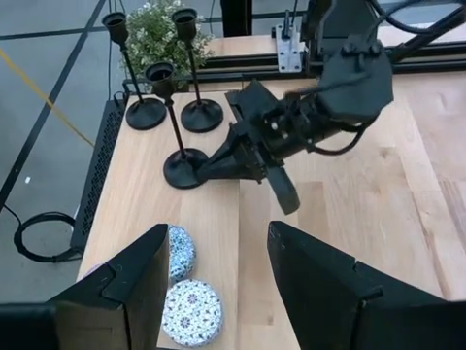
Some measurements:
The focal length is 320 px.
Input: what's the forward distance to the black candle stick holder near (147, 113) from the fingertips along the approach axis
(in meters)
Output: roughly 0.418 meters
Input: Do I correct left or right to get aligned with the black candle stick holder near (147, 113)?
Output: left
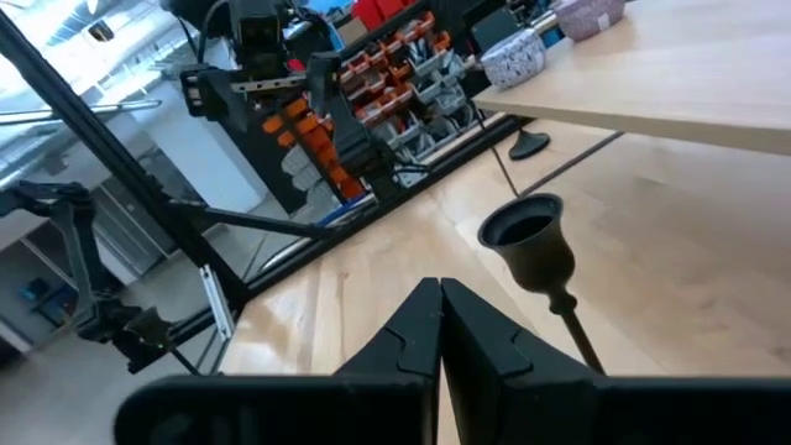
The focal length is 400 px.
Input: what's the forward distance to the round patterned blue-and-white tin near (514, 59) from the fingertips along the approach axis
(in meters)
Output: roughly 0.339 meters
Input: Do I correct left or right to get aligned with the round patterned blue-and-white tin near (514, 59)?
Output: right
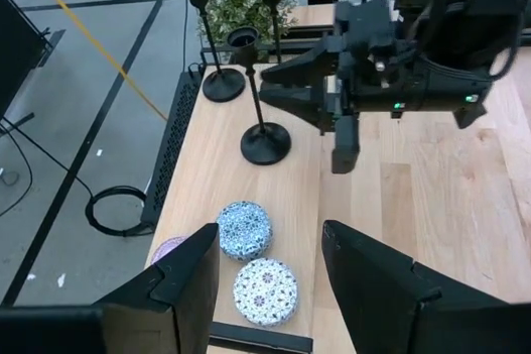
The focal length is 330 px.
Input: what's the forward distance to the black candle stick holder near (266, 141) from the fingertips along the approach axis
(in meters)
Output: roughly 0.326 meters
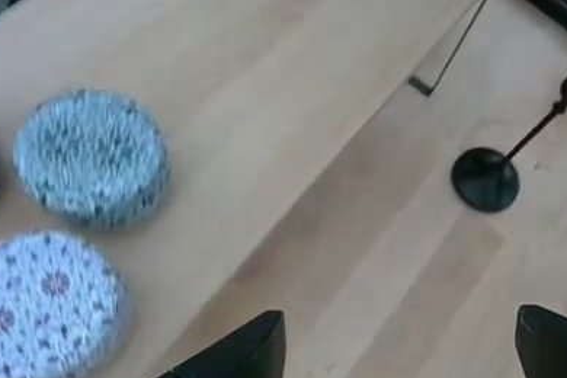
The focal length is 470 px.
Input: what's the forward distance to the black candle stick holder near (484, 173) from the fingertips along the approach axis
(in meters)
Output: roughly 0.353 meters
